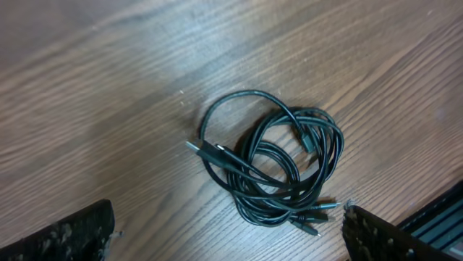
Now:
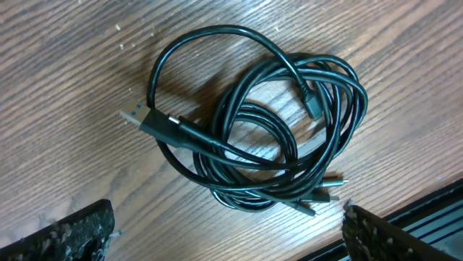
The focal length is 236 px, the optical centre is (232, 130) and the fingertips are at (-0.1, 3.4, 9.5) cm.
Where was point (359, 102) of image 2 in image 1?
[338, 139]
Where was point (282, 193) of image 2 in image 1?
[292, 204]
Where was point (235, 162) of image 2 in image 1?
[258, 179]
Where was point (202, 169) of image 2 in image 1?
[234, 185]
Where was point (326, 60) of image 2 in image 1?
[313, 111]
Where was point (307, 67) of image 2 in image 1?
[300, 115]
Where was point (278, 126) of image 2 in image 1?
[285, 158]
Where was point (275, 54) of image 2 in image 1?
[281, 107]
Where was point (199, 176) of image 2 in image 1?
[233, 188]
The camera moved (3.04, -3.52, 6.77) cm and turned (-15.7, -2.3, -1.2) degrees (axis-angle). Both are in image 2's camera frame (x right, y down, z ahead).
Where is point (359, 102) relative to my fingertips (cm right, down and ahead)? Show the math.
In image 1: (338, 139)
Lens distortion: small
Corrected for the turn = (338, 139) rotated by (15.7, 2.3, 1.2) degrees = (353, 75)
Shift in y = 75 − 102 = -27 px
Pixels from centre = 75 − 130 = -55 px
Depth = (focal length × move down − pixels from centre × move ahead) / shift = (236 × (-3.52) − (-55) × 6.77) / (-27) = (-830.72 − (-372.35)) / (-27) = -458.37 / (-27) = 17.0 cm
Right of the camera = (x − centre x) × depth / focal length = (359 − 232) × 17.0 / 236 = 9.1 cm
Down from the camera = (y − centre y) × depth / focal length = (102 − 130) × 17.0 / 236 = -2.0 cm
Offset = (right, down, depth) − fingertips = (9.1, -2.0, 17.0) − (-0.1, 3.4, 9.5) = (9.2, -5.4, 7.5) cm
Between the fingers? no
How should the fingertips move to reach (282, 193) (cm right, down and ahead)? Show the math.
In image 1: (292, 204)
Lens distortion: small
Corrected for the turn = (292, 204) rotated by (15.7, 2.3, 1.2) degrees = (298, 139)
Shift in y = 139 − 193 = -54 px
Pixels from centre = 139 − 130 = 9 px
Depth = (focal length × move down − pixels from centre × move ahead) / shift = (236 × (-3.52) − 9 × 6.77) / (-54) = (-830.72 − 60.93) / (-54) = -891.65 / (-54) = 16.5 cm
Right of the camera = (x − centre x) × depth / focal length = (282 − 232) × 16.5 / 236 = 3.5 cm
Down from the camera = (y − centre y) × depth / focal length = (193 − 130) × 16.5 / 236 = 4.4 cm
Offset = (right, down, depth) − fingertips = (3.5, 4.4, 16.5) − (-0.1, 3.4, 9.5) = (3.6, 1.0, 7.0) cm
Between the fingers? no
